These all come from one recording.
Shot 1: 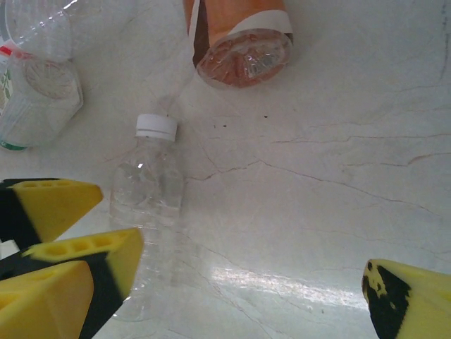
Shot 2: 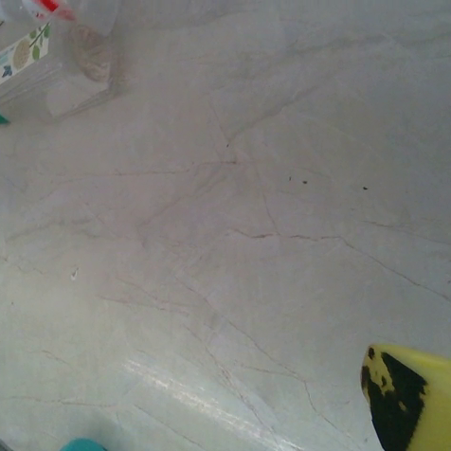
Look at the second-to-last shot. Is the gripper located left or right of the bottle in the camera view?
right
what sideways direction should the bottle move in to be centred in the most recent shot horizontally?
right
